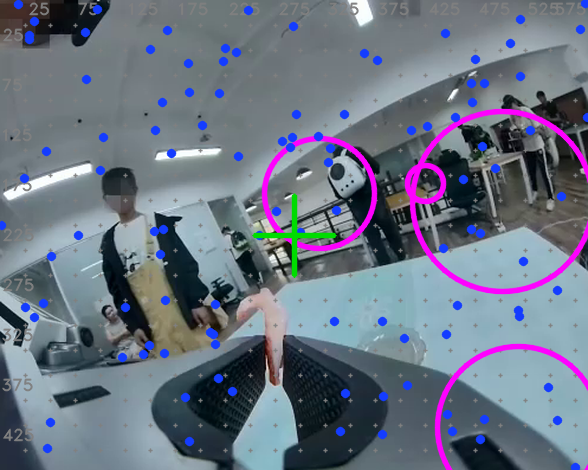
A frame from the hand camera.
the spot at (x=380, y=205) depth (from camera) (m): 1.81
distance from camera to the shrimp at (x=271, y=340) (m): 0.10
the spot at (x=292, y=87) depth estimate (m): 2.94
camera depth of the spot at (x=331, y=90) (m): 2.75
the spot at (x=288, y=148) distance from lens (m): 3.49
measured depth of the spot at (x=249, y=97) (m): 2.87
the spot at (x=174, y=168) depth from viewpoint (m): 3.26
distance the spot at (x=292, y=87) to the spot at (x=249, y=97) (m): 0.86
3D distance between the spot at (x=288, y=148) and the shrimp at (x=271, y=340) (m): 3.86
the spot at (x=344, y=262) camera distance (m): 2.97
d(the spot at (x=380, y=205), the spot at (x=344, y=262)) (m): 1.39
